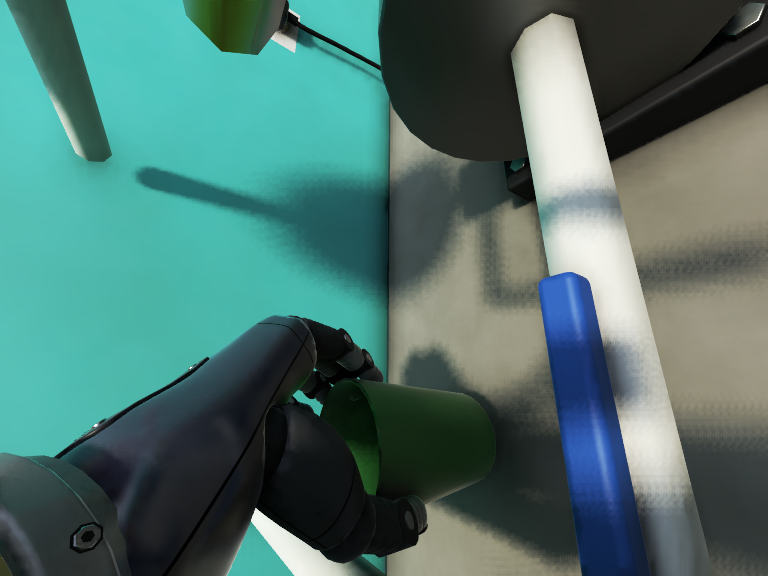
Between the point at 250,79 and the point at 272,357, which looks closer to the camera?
the point at 272,357

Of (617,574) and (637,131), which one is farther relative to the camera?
(637,131)

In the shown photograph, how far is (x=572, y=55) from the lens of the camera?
0.121 m

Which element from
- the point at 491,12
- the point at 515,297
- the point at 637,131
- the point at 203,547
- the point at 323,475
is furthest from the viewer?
the point at 515,297

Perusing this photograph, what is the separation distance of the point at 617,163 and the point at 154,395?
268mm

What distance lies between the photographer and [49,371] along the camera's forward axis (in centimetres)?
21.6

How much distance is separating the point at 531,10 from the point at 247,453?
19.4cm

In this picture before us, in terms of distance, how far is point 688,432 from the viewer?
14.7cm

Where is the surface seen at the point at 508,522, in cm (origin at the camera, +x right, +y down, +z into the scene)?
(9.0, 16.9, 21.3)

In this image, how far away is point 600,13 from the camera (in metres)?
0.127

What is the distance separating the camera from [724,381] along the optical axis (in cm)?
14.0

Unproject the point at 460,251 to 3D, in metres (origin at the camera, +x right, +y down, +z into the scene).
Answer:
(0.078, -0.037, 0.301)

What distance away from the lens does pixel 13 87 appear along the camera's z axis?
24.4 cm

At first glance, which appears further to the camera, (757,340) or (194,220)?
(194,220)

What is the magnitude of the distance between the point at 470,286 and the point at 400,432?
168 mm

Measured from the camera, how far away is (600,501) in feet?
0.231

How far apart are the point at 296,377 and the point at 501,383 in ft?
0.605

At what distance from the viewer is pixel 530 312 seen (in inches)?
8.94

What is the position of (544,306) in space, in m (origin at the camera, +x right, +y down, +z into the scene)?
(0.049, 0.006, 0.090)

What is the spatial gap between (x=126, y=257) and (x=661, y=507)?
0.356 m

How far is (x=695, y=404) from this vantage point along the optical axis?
5.77 inches

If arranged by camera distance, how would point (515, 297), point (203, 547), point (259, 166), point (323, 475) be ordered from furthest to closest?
point (259, 166), point (515, 297), point (323, 475), point (203, 547)

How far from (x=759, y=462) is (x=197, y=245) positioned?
1.312 feet
